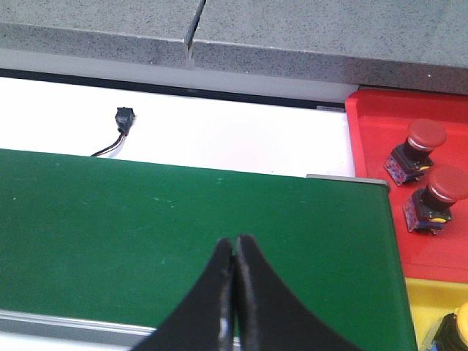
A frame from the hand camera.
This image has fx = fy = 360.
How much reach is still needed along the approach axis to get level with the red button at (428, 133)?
around 10.6 inches
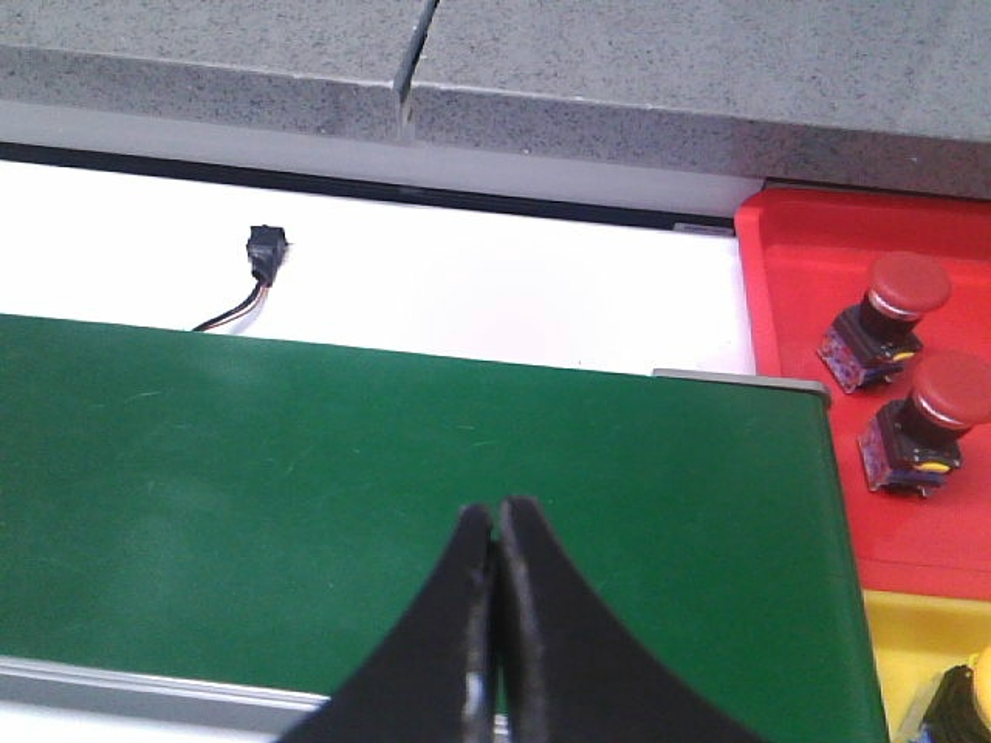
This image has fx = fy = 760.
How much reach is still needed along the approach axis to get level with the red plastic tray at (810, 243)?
around 14.9 inches
